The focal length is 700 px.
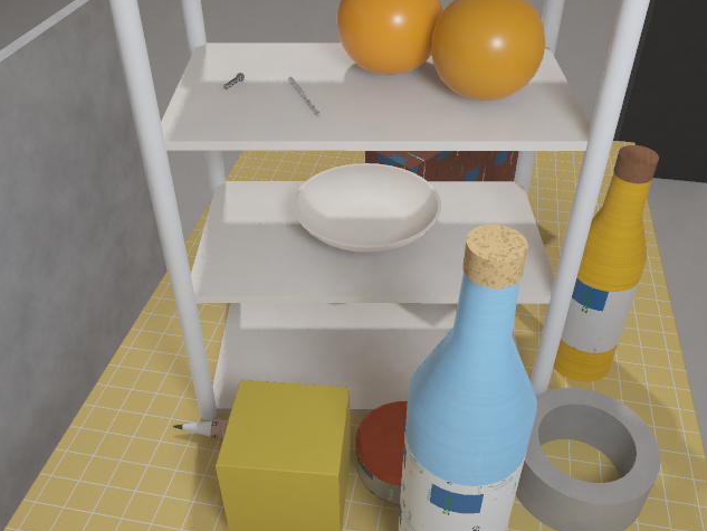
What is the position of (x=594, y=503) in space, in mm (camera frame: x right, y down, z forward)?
(178, 175, 514)

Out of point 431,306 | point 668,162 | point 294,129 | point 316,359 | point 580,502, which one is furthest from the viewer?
point 668,162

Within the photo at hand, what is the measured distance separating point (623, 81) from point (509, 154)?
0.39 meters

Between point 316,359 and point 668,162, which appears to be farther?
point 668,162

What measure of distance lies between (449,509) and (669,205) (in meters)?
2.03

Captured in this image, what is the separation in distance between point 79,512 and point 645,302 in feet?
1.94

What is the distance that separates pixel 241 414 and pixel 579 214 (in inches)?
11.23

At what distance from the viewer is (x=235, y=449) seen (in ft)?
1.64

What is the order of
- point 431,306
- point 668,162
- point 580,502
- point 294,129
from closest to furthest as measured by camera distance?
point 294,129, point 580,502, point 431,306, point 668,162

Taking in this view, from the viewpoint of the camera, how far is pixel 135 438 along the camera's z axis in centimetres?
61.8

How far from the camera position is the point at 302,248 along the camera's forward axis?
59.4cm

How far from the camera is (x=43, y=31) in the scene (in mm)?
917

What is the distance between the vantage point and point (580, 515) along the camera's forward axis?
1.731 ft

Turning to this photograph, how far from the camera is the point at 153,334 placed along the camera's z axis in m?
0.72

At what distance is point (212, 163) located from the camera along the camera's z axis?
2.149 ft

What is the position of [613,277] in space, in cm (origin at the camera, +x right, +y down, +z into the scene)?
(21.8, 1.0, 58.5)

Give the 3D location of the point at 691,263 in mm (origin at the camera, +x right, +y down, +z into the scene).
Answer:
(957, -6, 1975)

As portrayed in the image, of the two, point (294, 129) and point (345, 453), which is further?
point (345, 453)

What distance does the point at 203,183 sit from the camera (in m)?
2.30

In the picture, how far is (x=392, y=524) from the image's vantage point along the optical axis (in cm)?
55.4

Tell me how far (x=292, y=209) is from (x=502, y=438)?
1.060 feet

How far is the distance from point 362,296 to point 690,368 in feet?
4.57
